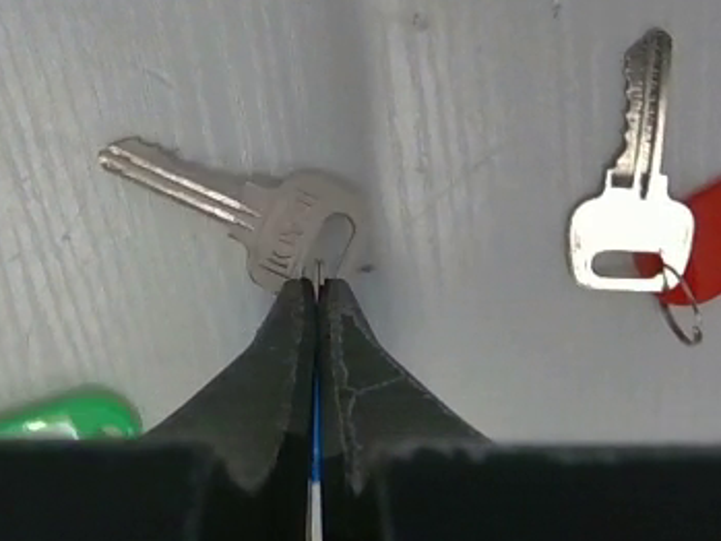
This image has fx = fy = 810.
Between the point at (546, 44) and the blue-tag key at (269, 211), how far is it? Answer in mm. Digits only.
62
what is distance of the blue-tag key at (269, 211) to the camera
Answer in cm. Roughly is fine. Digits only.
16
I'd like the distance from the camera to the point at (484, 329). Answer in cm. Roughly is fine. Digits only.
17
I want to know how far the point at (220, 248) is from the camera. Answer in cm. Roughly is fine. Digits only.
16
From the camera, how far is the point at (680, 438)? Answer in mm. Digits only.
189
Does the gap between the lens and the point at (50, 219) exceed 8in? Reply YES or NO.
NO
